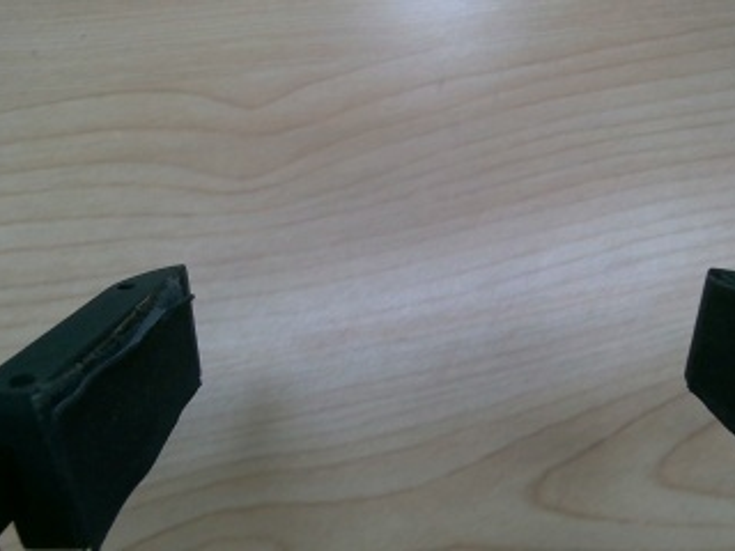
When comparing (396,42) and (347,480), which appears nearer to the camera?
(347,480)

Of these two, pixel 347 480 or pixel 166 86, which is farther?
pixel 166 86

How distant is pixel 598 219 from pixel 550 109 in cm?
3.8

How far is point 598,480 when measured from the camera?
0.107 metres

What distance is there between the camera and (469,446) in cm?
11.1

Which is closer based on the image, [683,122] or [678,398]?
[678,398]

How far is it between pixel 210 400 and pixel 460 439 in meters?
0.058

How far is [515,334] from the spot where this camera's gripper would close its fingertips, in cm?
2.6

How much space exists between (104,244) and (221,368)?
1.90 inches

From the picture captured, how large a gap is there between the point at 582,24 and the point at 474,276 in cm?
9.9

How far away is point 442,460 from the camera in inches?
4.35

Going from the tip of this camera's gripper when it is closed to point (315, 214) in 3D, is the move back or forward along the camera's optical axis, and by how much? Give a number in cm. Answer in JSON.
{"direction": "forward", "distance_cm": 2.5}

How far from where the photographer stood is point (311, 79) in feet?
0.505

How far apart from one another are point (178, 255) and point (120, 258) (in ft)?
0.049

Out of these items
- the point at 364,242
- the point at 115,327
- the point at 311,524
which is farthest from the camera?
the point at 364,242

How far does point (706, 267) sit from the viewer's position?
0.125 metres

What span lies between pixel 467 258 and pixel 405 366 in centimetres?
3.3

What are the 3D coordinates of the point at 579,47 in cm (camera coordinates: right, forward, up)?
(6.8, 15.6, 7.3)

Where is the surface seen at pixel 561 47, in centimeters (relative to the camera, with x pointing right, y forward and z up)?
(6.2, 15.6, 7.3)

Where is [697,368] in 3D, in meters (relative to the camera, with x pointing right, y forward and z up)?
(0.059, 0.085, -0.017)

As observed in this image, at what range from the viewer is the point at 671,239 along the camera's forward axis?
0.422 ft

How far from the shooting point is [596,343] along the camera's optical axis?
119 millimetres

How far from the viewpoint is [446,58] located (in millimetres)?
156

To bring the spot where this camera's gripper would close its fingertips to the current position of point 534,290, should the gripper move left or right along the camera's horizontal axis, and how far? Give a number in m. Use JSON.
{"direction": "right", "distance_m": 0.027}

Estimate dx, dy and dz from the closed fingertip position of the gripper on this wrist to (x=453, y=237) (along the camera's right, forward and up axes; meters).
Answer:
(0.008, 0.020, 0.012)

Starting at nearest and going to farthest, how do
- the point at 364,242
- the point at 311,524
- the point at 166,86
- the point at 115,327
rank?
the point at 115,327
the point at 311,524
the point at 364,242
the point at 166,86

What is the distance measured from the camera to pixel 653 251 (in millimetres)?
128
